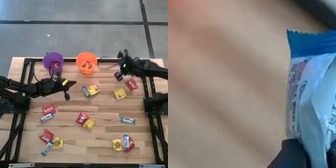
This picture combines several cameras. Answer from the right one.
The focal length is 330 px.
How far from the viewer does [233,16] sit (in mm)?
317

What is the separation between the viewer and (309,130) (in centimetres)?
9.3

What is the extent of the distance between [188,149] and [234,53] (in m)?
0.094

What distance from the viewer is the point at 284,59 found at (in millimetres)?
308

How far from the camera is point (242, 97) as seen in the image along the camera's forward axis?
0.292 metres

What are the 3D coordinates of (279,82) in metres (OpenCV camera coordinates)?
(0.026, -0.001, 0.300)

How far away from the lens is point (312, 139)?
9.1 cm

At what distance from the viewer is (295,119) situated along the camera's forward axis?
96 mm

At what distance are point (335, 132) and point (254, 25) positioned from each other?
0.232 metres

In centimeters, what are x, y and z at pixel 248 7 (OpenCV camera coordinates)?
(-0.3, -7.4, 32.3)

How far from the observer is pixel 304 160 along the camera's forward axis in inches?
3.36

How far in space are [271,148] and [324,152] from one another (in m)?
0.193

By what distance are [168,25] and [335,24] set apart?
155mm

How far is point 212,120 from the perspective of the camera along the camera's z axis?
282mm

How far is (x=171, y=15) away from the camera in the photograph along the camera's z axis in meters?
0.310

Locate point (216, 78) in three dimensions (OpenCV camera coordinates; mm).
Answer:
(-30, -4, 295)
